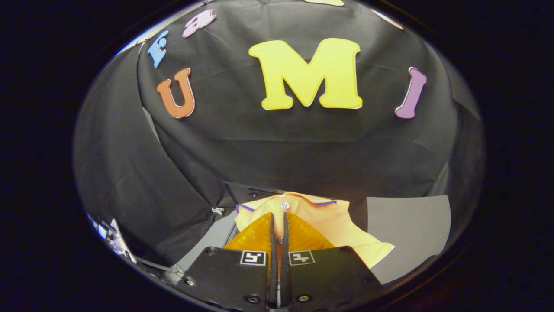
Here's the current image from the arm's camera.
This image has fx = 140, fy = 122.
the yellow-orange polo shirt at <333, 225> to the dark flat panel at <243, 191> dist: 30.9 cm
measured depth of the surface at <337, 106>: 43.7 cm
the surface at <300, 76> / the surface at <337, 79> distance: 12.6 cm
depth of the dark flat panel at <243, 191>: 38.5 cm
